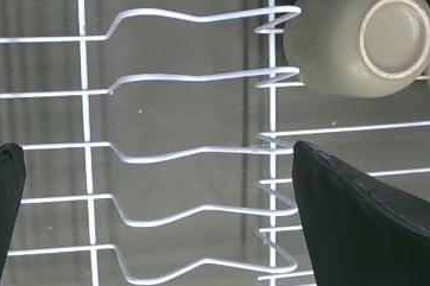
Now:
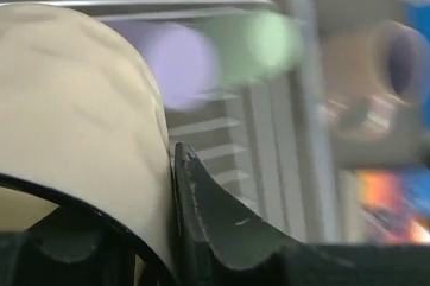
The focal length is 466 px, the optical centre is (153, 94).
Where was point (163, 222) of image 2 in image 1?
moved
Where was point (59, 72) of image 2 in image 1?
moved
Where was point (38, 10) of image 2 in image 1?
moved
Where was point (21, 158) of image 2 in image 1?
moved
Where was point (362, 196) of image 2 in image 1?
out of view
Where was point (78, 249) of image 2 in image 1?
on the gripper
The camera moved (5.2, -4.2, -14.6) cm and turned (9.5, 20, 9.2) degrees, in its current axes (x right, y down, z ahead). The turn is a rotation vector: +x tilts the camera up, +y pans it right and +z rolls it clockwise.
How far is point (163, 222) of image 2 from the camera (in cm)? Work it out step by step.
In image 1: it moved, so can't triangulate
Estimated depth ≈ 10.0 cm
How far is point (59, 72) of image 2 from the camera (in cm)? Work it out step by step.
In image 1: it moved, so can't triangulate
Estimated depth ≈ 10.8 cm
